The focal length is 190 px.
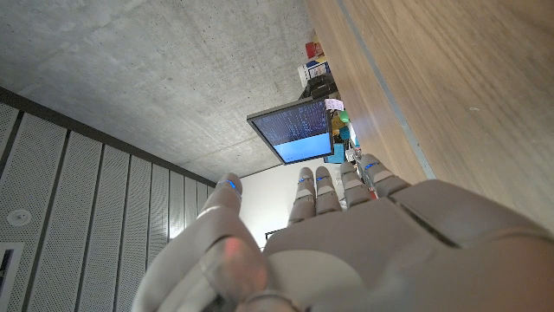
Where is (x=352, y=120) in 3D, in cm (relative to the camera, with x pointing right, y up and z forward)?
(20.8, 11.4, 53.3)

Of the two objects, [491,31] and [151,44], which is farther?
[151,44]

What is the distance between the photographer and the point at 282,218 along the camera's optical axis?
7.641ft

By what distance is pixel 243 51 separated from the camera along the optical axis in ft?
3.580

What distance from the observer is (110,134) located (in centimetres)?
148.0

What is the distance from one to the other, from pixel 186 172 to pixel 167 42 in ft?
4.715

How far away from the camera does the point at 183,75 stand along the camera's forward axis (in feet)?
3.804

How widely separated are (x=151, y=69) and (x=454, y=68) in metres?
1.338

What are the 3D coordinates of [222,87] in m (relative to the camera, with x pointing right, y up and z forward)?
(-0.376, 0.479, 1.289)

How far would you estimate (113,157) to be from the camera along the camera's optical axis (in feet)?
4.818

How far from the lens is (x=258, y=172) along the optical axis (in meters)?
2.601

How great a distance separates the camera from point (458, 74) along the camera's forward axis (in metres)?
0.155

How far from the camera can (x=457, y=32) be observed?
0.475 ft

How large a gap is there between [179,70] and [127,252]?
4.012ft

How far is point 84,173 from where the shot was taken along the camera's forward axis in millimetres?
1260

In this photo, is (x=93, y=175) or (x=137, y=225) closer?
(x=93, y=175)

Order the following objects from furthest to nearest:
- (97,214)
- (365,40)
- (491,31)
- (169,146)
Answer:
(169,146), (97,214), (365,40), (491,31)

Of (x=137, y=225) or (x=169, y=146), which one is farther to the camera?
(x=169, y=146)

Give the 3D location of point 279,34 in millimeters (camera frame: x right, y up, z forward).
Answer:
(7, 656, 1043)

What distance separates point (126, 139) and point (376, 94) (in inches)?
73.49

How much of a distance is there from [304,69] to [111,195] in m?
1.533

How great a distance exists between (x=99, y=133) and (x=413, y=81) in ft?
6.239

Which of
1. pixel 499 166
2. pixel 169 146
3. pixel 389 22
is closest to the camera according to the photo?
pixel 499 166
